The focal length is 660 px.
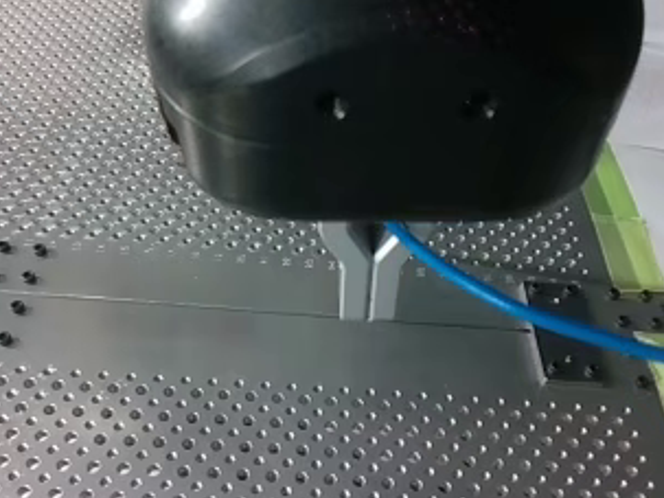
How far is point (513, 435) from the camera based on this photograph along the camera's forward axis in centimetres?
49.2

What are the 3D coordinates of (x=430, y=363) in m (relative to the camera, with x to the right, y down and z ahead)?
(0.078, 0.090, 0.527)

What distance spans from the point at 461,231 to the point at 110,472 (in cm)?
36.8

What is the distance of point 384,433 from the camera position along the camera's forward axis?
48.4 cm

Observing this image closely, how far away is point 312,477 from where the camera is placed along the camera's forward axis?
1.489 feet

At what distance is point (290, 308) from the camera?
0.549 meters

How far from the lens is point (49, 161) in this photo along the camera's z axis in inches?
24.99

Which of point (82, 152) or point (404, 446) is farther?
point (82, 152)

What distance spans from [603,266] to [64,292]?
0.473 m

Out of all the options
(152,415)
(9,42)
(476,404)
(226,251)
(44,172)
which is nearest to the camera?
(152,415)

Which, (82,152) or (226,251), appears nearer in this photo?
(226,251)

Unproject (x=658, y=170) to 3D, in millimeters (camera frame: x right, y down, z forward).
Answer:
(349, -84, 723)

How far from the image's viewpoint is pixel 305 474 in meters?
0.456

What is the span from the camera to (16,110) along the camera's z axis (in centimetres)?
67.9

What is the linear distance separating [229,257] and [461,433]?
242 millimetres

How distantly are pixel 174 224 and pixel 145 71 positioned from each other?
23.7 cm

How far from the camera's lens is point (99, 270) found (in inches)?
21.79

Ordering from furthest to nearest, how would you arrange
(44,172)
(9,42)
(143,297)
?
(9,42)
(44,172)
(143,297)

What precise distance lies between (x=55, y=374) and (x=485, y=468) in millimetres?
319

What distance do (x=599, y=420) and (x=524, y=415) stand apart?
5.8 centimetres

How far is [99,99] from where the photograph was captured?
2.307ft

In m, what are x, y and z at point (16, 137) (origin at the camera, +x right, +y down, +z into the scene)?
(-0.309, -0.109, 0.652)

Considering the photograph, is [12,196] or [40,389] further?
[12,196]
